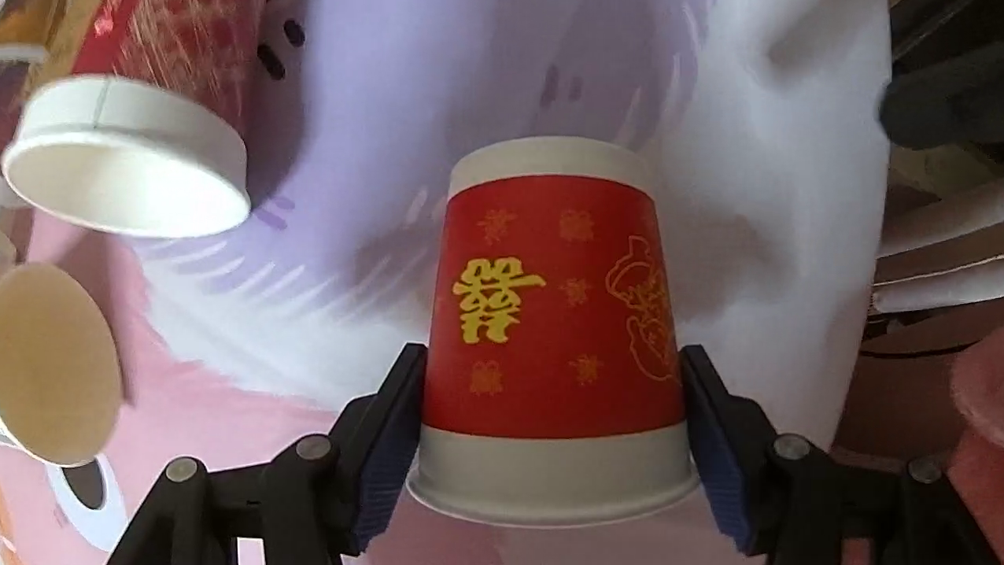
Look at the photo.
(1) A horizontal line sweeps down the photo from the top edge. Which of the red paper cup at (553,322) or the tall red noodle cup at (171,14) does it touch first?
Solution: the tall red noodle cup
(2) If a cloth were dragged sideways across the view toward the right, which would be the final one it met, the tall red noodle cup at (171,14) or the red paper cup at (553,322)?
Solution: the red paper cup
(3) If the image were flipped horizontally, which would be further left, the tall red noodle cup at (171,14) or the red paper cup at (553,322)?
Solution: the red paper cup
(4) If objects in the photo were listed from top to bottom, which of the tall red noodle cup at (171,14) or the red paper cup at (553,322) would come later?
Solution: the red paper cup
